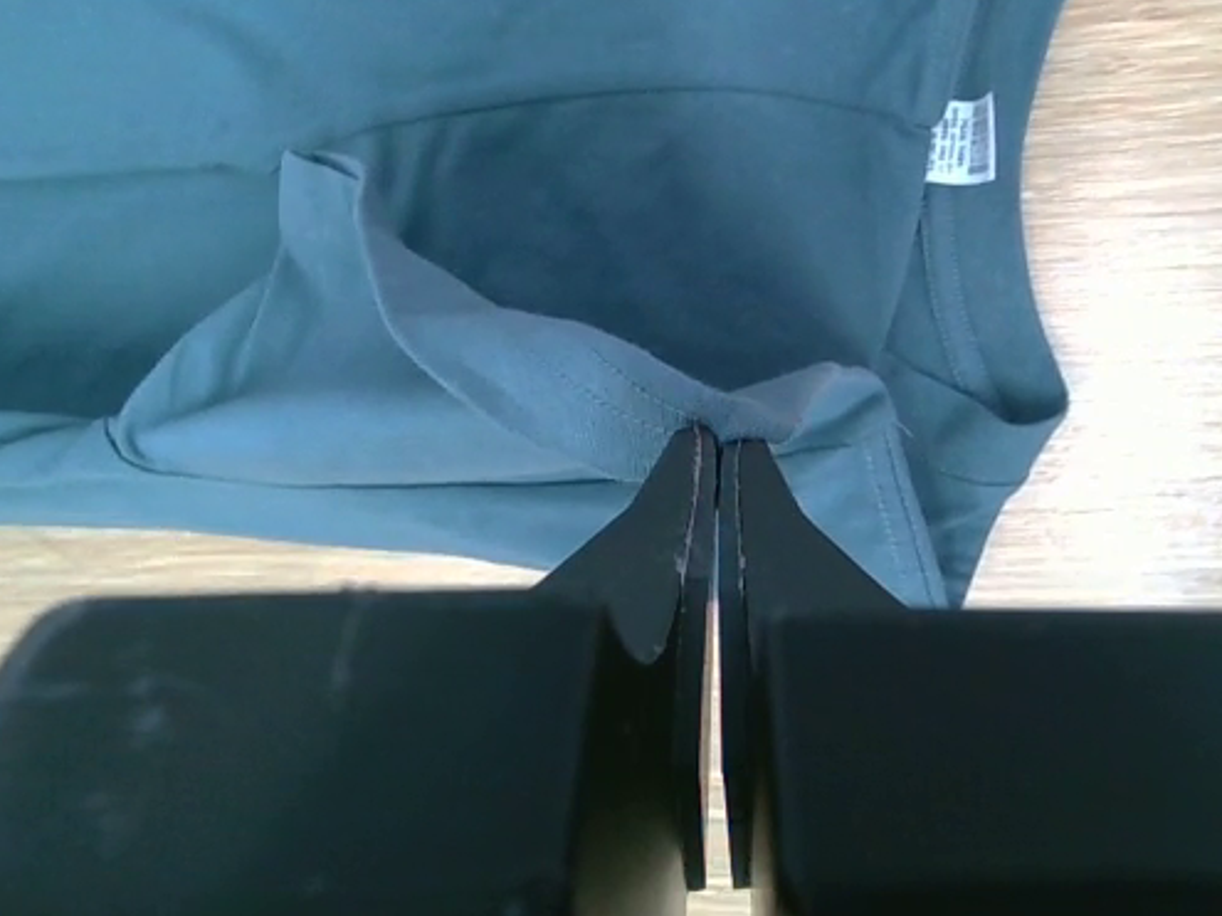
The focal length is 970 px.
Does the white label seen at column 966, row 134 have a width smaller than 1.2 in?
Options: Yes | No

Yes

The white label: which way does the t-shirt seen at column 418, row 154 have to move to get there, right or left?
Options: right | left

right

